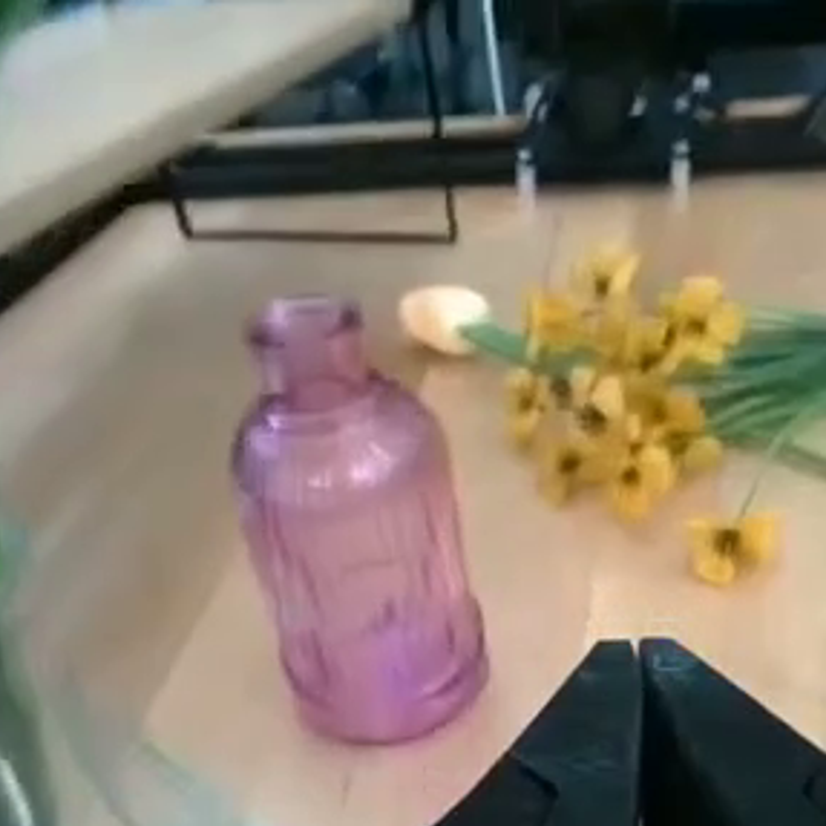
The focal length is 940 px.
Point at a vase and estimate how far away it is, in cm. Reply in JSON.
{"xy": [338, 444], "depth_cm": 23.8}
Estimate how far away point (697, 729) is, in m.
0.081
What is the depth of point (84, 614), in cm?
34.4
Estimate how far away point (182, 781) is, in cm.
28.0
